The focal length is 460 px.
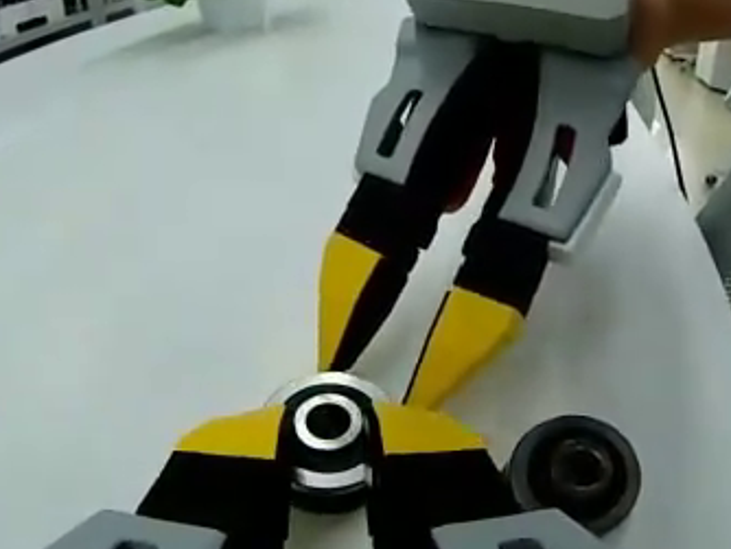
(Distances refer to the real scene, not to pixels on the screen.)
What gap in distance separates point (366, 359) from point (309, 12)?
886 millimetres

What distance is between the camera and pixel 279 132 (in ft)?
1.099

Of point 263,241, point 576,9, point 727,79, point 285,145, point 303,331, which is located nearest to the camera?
point 576,9

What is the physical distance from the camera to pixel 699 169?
202.9 cm

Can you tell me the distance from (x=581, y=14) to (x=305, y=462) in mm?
145

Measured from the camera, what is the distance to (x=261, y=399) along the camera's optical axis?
0.515ft

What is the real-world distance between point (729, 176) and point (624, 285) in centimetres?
13.3

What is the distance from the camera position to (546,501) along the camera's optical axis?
10.9 centimetres

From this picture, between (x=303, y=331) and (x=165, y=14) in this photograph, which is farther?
(x=165, y=14)

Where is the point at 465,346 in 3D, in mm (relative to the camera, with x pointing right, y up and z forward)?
(28, -21, 129)

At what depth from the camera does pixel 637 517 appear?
115 mm

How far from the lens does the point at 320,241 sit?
9.00 inches

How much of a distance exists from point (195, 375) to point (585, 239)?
14.1 cm

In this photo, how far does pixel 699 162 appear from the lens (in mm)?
2086

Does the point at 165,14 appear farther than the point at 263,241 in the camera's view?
Yes

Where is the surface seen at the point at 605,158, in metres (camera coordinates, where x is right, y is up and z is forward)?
(0.069, 0.031, 0.117)

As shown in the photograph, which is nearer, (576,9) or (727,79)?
(576,9)

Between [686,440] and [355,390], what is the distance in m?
0.124

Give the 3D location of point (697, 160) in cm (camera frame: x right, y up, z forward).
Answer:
(192.6, 56.4, 211.7)

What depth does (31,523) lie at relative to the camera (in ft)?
0.349

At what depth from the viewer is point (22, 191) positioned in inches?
10.63

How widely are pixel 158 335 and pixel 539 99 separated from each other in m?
0.167

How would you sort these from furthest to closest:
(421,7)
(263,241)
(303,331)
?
1. (263,241)
2. (303,331)
3. (421,7)
